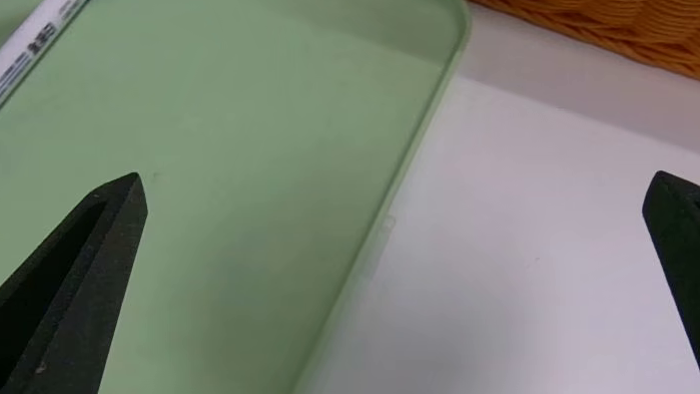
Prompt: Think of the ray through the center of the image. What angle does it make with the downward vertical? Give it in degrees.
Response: about 28°

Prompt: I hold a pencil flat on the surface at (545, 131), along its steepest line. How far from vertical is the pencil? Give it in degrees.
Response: about 90°

